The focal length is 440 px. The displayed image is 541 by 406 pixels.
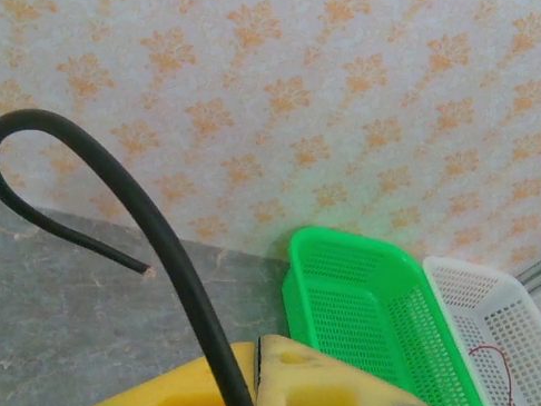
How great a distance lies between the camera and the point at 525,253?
2.677ft

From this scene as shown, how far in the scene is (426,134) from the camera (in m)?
0.580

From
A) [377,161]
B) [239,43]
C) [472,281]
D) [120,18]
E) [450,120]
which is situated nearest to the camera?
[120,18]

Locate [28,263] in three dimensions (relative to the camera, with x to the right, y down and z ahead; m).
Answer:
(-0.298, 0.074, 0.529)

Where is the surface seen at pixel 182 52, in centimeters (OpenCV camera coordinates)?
(-9.4, -15.9, 45.9)

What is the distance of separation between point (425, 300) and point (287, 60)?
449mm

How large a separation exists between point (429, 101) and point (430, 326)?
352mm

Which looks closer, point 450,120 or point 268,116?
point 268,116

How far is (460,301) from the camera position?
860 millimetres

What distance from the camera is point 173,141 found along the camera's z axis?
54.1 centimetres

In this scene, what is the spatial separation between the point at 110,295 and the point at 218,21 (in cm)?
35.6

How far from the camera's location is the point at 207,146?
1.815 ft

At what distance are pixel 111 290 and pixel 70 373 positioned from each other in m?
0.114

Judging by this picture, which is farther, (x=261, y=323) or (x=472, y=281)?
(x=472, y=281)

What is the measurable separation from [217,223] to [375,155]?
0.818ft

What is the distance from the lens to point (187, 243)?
67.1 centimetres

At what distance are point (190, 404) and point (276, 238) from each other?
24.83 inches

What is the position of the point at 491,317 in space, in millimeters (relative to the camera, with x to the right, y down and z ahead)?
(433, 224, 865)

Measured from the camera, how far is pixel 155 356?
0.529 m

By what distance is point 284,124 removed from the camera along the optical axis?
54.3cm

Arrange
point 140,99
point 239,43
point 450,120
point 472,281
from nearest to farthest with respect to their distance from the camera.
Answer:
point 239,43 → point 140,99 → point 450,120 → point 472,281

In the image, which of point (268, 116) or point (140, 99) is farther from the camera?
point (268, 116)

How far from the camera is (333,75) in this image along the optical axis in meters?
0.500
